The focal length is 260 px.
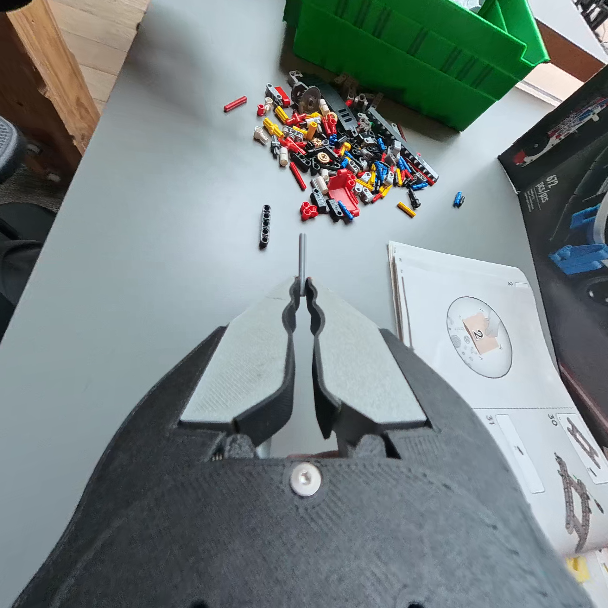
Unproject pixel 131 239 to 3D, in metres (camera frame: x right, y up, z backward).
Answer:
(-0.127, 0.047, -0.188)

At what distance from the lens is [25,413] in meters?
0.141

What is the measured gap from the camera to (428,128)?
1.174 feet

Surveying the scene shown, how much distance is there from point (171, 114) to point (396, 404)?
29.8 cm

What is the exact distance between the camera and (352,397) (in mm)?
70

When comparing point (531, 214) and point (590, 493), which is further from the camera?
point (531, 214)

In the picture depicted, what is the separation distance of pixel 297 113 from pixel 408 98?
0.592ft

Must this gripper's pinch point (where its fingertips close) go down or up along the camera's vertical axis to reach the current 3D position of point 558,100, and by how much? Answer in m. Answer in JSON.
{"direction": "up", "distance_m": 0.408}

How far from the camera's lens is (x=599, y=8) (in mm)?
3046

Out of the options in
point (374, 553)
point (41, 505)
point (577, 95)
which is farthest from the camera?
point (577, 95)

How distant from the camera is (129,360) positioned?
6.45 inches

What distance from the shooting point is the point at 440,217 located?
0.305 metres

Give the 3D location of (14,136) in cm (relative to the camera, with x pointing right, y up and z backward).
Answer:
(-24.4, 14.1, -21.5)

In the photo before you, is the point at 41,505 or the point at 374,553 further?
the point at 41,505

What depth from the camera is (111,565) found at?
40 millimetres

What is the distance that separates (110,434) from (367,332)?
6.37 inches

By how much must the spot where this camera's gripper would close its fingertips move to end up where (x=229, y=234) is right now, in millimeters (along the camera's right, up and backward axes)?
(-62, 44, -61)

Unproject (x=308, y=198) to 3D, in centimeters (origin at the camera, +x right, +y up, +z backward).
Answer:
(0.5, 10.5, -25.3)

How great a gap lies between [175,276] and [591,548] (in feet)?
1.251

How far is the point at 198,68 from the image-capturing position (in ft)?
0.857

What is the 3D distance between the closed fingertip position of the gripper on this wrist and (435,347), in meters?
0.156

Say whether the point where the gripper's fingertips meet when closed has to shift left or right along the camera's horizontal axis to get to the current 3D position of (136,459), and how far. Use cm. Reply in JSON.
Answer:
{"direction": "left", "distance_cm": 3.7}

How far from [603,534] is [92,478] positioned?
34.4 cm

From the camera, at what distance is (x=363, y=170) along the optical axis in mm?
283

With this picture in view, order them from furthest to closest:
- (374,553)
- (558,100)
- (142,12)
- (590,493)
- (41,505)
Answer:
1. (142,12)
2. (558,100)
3. (590,493)
4. (41,505)
5. (374,553)

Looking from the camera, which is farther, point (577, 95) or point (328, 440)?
point (577, 95)

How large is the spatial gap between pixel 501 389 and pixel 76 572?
0.299 meters
